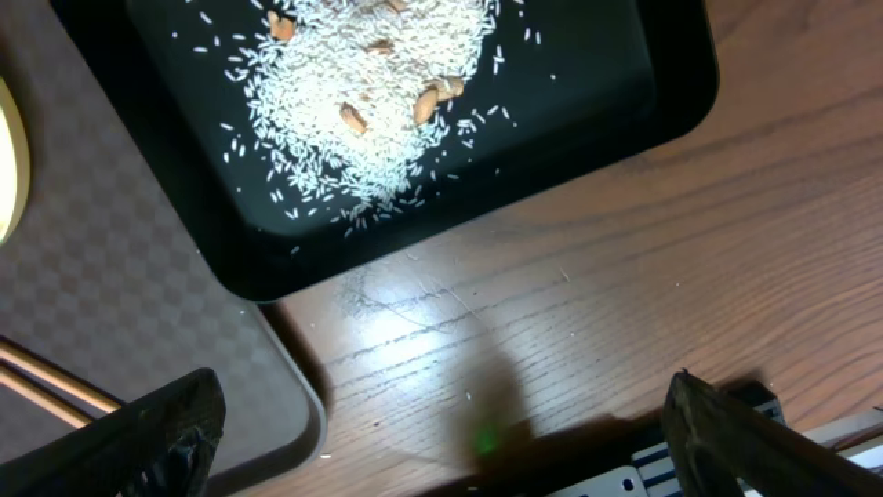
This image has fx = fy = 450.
Only counting the approach direction, the black tray at (x=627, y=49) is forward of the fingertip plane by 19.6 cm.
Lining the jaws up with the black tray at (x=627, y=49) requires a translation of 10.3 cm to the right and 6.8 cm up.
Centering the claw on the yellow plate at (x=20, y=177) means moving it 23.8 cm to the left and 0.2 cm up.
Along the gripper's pointing direction, the yellow plate at (x=20, y=177) lies ahead of the fingertips by 17.2 cm.
